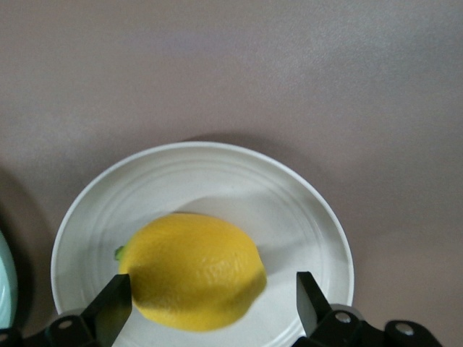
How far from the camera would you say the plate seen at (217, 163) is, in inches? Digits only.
6.9
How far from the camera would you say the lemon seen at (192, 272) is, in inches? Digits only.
5.3
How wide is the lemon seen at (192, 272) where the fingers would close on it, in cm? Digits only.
7.0
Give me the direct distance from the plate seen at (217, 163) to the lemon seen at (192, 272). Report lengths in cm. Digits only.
6.9
